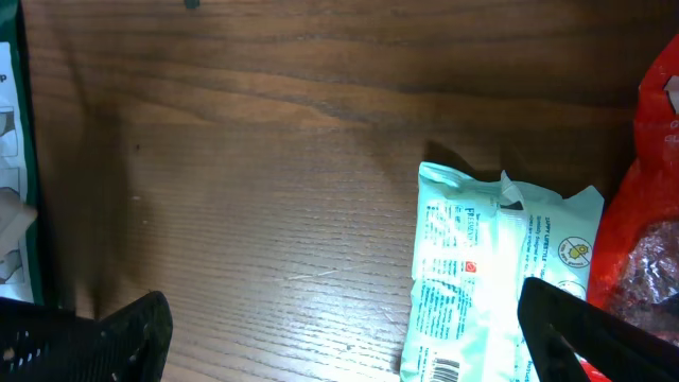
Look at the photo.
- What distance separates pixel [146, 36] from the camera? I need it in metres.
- 0.233 m.
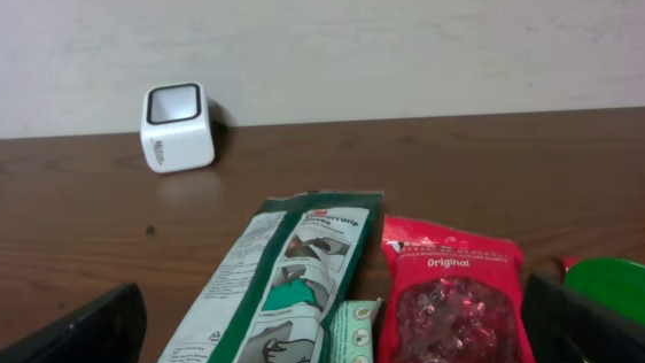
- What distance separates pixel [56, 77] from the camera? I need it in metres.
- 0.592 m.
